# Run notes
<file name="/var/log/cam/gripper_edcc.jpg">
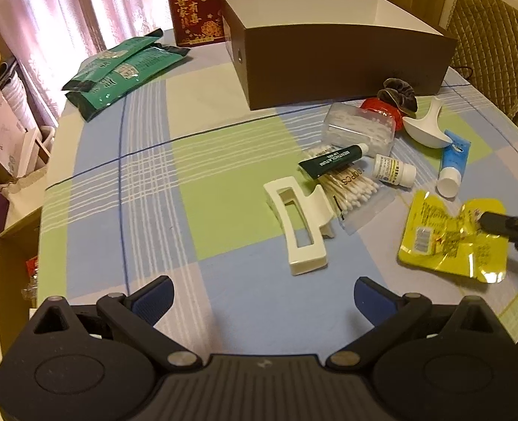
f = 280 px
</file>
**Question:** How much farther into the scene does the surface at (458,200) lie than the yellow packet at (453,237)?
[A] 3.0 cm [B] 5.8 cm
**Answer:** [B]

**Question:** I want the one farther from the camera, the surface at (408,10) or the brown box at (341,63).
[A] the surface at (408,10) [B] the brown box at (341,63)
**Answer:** [A]

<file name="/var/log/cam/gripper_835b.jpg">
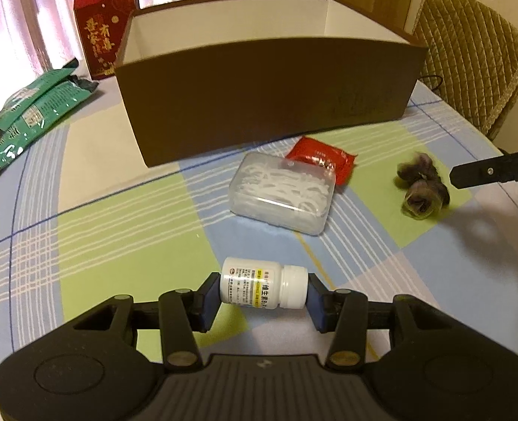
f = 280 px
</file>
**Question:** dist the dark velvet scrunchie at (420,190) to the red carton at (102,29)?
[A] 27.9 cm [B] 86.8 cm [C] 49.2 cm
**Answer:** [C]

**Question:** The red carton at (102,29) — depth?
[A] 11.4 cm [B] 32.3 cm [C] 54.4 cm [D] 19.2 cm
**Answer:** [B]

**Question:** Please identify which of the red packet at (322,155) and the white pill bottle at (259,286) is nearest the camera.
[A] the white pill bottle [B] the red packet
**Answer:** [A]

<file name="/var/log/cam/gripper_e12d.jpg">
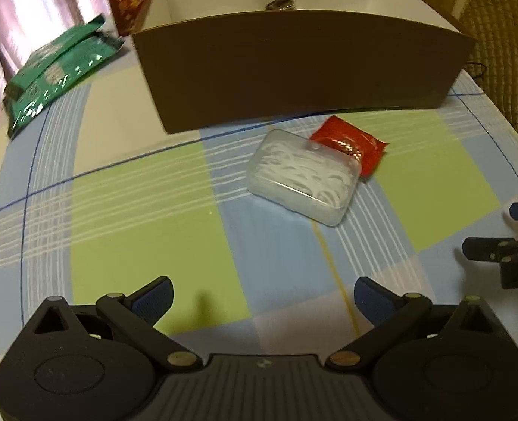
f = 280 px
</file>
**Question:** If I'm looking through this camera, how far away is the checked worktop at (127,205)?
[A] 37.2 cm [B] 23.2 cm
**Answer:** [B]

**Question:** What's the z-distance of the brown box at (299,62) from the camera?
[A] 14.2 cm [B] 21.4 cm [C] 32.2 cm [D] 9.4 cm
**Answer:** [B]

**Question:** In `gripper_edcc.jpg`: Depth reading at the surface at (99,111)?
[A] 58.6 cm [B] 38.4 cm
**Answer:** [B]

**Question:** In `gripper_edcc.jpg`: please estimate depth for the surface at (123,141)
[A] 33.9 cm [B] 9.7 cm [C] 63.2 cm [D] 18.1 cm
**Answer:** [A]

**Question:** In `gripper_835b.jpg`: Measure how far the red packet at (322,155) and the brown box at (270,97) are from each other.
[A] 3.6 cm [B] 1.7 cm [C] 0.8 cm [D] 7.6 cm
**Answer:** [D]

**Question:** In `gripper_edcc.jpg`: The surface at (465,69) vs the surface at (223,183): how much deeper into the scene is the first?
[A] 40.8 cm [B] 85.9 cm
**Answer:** [A]

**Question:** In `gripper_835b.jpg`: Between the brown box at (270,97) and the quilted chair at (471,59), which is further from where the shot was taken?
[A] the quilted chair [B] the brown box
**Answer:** [A]

